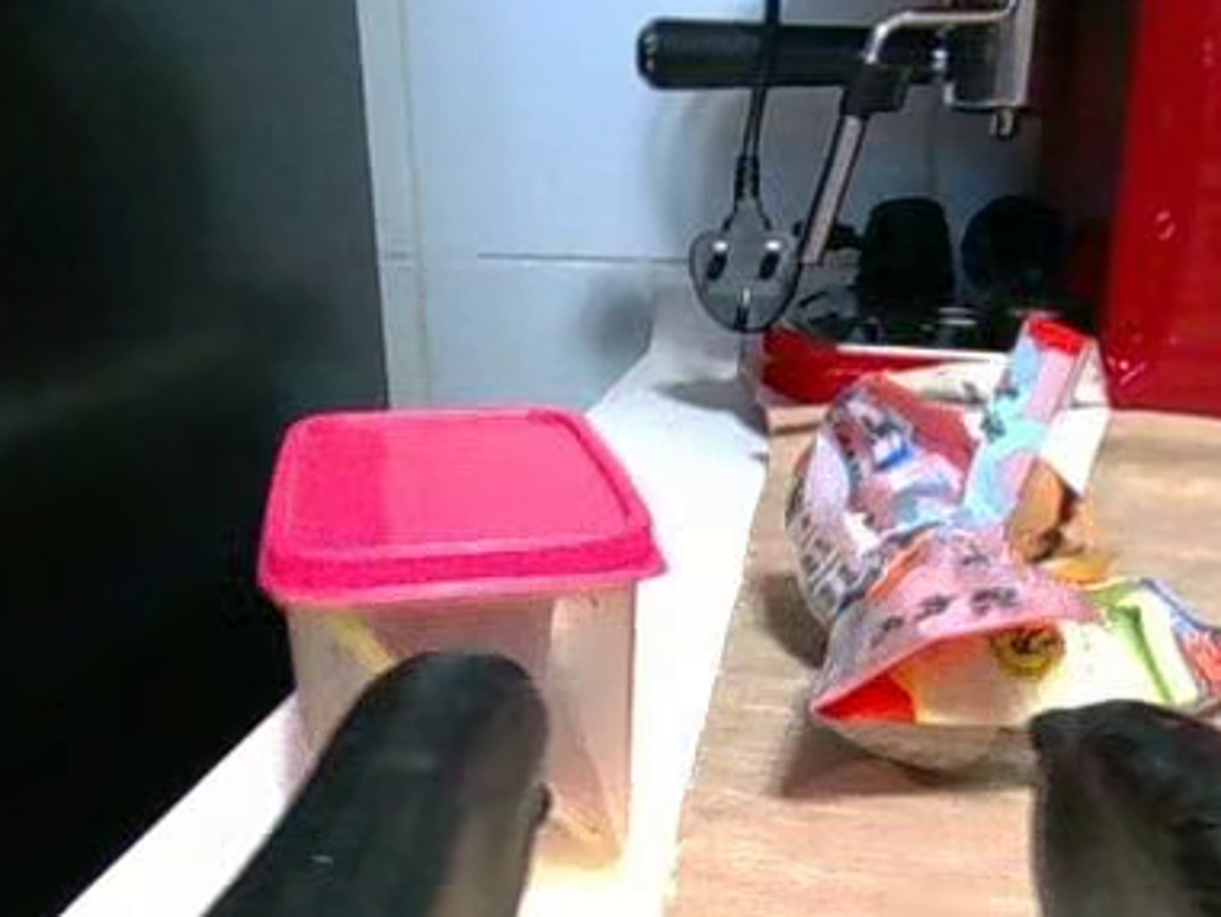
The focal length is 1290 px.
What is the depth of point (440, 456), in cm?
24.4
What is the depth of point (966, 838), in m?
0.236
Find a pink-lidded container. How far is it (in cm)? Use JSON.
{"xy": [421, 530], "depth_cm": 20.5}
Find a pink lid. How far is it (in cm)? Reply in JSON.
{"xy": [501, 476], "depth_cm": 23.3}
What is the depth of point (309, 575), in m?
0.191
